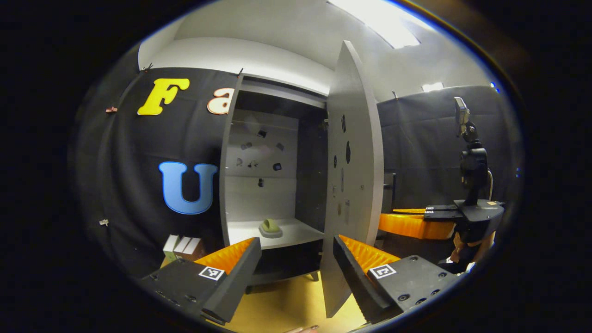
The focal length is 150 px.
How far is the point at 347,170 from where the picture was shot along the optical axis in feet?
1.121

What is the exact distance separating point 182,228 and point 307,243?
0.656m

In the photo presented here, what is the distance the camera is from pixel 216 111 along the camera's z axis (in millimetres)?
720

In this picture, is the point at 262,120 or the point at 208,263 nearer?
the point at 208,263

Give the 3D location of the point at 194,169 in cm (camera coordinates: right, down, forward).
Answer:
(-52.0, 0.5, 64.0)

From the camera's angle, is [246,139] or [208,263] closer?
[208,263]

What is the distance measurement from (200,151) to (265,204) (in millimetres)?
465

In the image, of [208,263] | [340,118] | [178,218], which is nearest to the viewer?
[208,263]

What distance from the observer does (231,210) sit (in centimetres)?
61.9

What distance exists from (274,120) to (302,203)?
507mm

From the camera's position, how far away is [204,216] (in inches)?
25.46

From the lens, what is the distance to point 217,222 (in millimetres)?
682

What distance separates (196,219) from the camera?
0.616 meters

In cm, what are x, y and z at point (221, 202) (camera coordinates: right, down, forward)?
(-19.0, 10.1, 34.5)

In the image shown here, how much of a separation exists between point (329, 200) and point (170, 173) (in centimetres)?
76.0

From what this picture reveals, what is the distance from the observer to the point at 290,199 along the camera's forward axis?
29.66 inches

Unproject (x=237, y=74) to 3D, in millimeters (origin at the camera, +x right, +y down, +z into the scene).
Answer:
(-411, -768, 796)

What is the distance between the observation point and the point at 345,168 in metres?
0.358

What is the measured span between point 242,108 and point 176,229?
79.7cm

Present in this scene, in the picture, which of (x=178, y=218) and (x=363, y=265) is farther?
(x=178, y=218)

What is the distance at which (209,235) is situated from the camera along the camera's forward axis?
0.642 metres

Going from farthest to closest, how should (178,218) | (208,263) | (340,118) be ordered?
(178,218)
(340,118)
(208,263)

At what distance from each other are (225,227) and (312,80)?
5.429 ft
